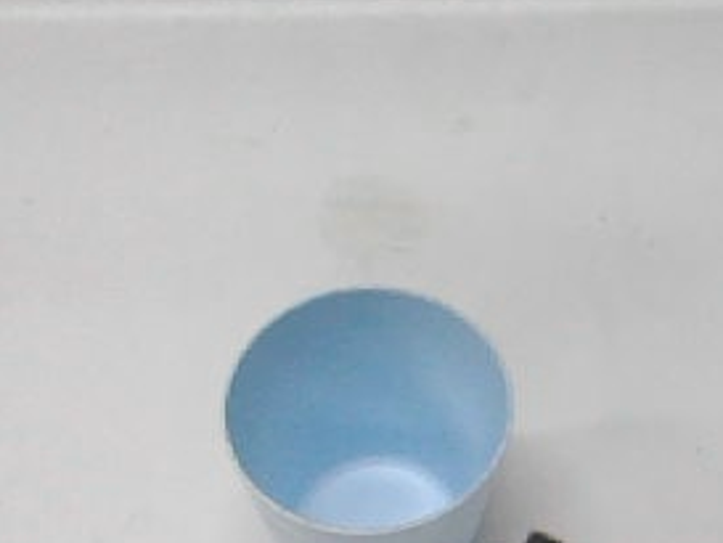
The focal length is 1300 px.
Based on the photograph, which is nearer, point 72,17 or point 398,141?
point 398,141

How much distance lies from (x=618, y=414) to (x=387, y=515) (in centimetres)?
8.5

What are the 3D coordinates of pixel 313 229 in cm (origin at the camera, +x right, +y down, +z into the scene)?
(-1.7, -1.5, 47.5)

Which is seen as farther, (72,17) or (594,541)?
(72,17)

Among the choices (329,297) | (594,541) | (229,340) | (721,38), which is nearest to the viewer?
(329,297)

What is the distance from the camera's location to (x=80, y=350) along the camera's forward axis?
1.462ft

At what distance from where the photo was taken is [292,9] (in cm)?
54.4

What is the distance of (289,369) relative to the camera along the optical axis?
14.75 inches

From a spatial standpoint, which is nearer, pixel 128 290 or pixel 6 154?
pixel 128 290

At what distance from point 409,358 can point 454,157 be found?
0.138 m

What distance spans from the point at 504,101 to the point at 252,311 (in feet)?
0.445

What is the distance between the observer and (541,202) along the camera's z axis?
18.88 inches

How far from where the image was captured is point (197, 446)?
0.423 m

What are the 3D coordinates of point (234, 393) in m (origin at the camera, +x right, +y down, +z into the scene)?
(-0.034, 0.033, 0.351)

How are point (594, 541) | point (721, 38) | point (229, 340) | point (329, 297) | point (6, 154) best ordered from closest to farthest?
point (329, 297) → point (594, 541) → point (229, 340) → point (6, 154) → point (721, 38)

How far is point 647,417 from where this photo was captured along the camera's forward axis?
424 millimetres

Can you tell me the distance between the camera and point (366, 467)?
417mm

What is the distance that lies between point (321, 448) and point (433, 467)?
0.116ft

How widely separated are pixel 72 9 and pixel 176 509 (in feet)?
0.755

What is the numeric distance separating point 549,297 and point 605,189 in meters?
0.055

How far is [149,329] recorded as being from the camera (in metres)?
0.450

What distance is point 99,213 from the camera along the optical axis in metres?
0.480

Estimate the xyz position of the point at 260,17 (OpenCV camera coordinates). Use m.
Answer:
(-0.040, -0.102, 0.542)
